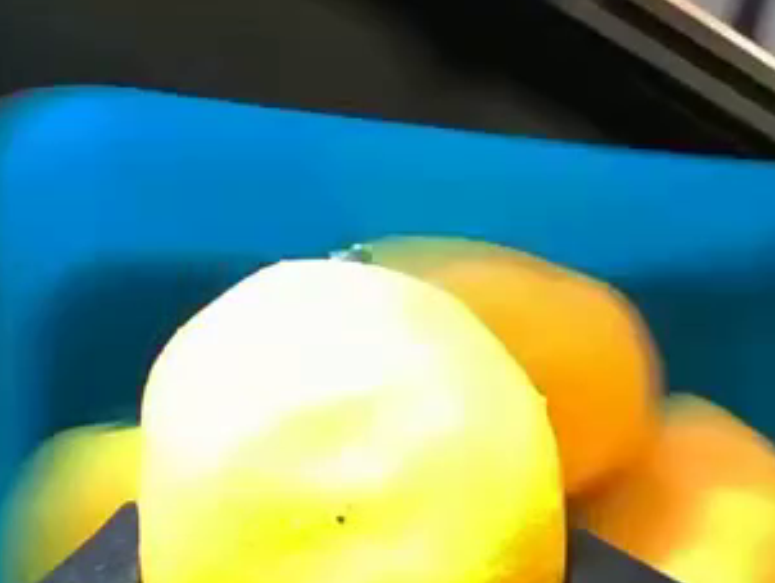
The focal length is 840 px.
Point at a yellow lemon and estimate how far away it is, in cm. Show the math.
Pixel: (352, 538)
Opposite edges: (142, 557), (563, 557)
Size in the image = 563 − 142 = 421 px
Actual size ≈ 4.2 cm
Depth = focal length × actual size / size in the image = 840 × 4.2 / 421 = 8.4 cm
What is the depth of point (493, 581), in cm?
7.7
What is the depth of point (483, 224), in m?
0.17
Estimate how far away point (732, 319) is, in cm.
19.1
